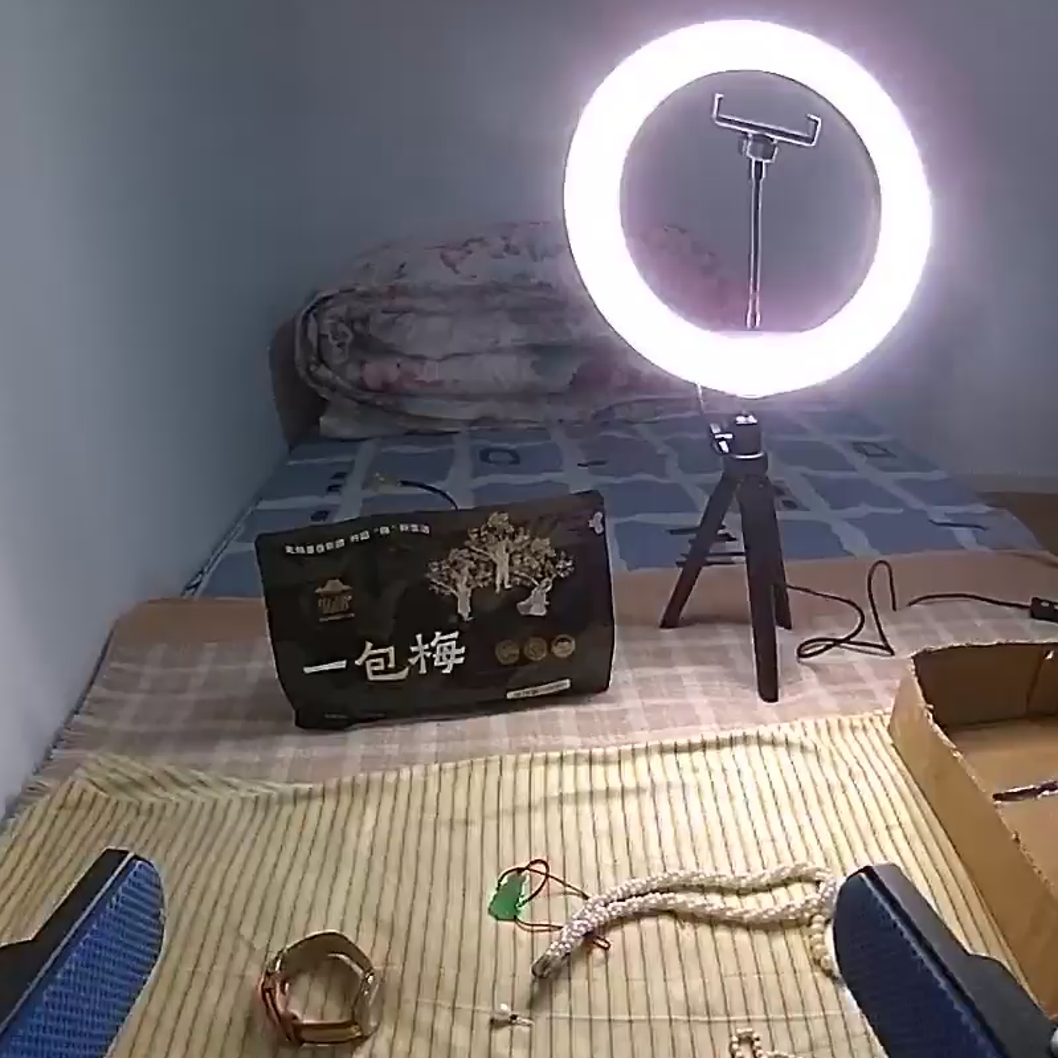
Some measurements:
farther one between the black snack bag and the blue patterned sheet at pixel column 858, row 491 ... blue patterned sheet
the black snack bag_width (inches) ... 5.6
